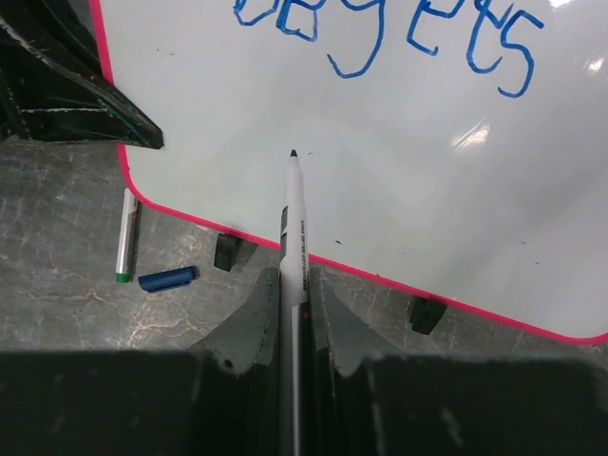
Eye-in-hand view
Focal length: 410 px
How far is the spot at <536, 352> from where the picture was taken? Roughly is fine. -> 31 centimetres
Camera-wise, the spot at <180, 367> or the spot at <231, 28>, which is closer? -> the spot at <180, 367>
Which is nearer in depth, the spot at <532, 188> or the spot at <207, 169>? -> the spot at <532, 188>
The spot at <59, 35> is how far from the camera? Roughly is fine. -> 23 centimetres
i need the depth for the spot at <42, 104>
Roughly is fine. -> 24 centimetres
